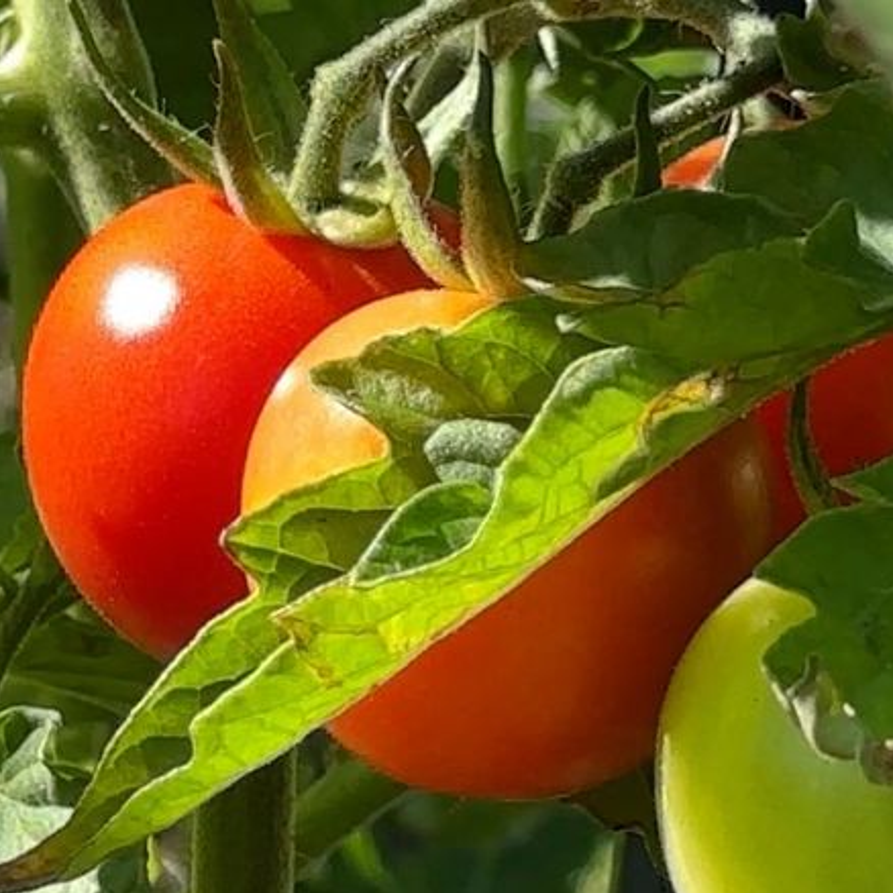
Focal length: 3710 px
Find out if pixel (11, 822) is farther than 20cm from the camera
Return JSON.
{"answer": true}
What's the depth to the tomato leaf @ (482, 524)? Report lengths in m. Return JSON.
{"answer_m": 0.340}
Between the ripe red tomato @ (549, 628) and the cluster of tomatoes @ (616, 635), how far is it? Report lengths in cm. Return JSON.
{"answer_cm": 0.8}
